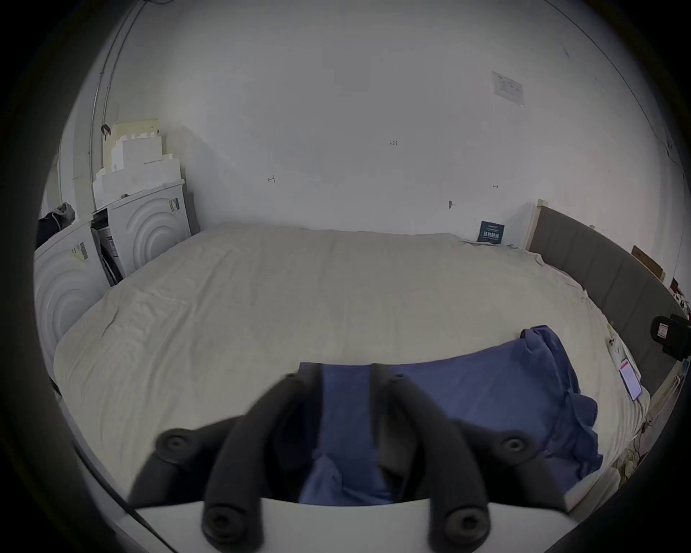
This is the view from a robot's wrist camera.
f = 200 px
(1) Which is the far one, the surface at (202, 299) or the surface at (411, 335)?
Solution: The surface at (202, 299).
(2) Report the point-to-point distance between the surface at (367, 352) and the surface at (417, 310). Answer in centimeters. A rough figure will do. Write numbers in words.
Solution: Eighteen centimetres.
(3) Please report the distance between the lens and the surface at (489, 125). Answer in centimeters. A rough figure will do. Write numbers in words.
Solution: Seventy centimetres.
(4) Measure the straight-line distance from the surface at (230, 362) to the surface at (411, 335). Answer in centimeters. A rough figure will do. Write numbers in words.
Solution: Thirty-seven centimetres.
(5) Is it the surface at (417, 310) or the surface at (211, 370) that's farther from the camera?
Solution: The surface at (417, 310).
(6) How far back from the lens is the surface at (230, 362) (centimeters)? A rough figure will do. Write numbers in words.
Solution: Thirty-two centimetres.
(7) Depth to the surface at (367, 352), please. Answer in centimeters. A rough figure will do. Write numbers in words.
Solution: Thirty-seven centimetres.
